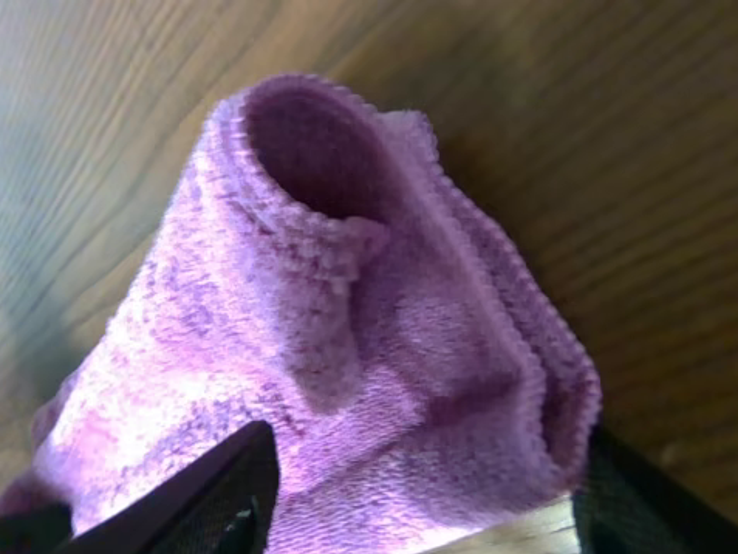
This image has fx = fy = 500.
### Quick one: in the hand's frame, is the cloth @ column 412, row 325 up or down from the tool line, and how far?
Up 0.8 in

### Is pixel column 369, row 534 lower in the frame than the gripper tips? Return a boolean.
True

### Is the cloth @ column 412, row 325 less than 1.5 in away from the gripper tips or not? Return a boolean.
True

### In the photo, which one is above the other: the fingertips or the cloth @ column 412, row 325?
The cloth @ column 412, row 325

